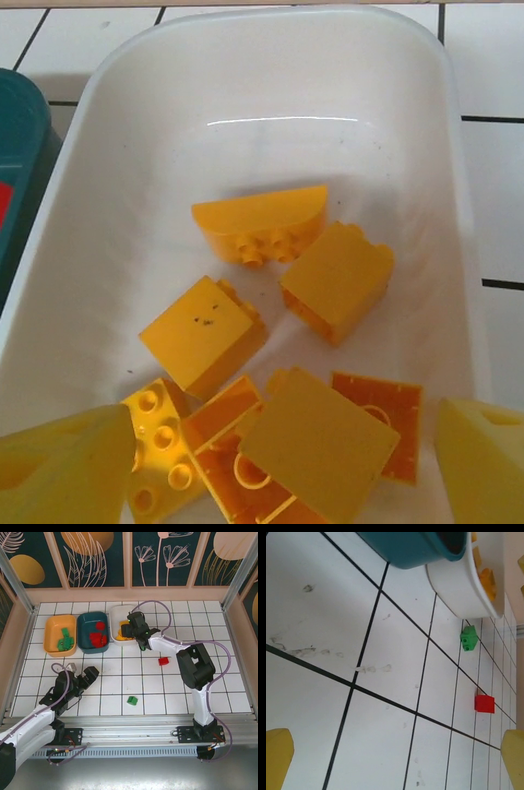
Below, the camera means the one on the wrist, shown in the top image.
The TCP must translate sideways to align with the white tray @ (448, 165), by 0.062 m to the right.
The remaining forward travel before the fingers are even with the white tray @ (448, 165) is 0.091 m.
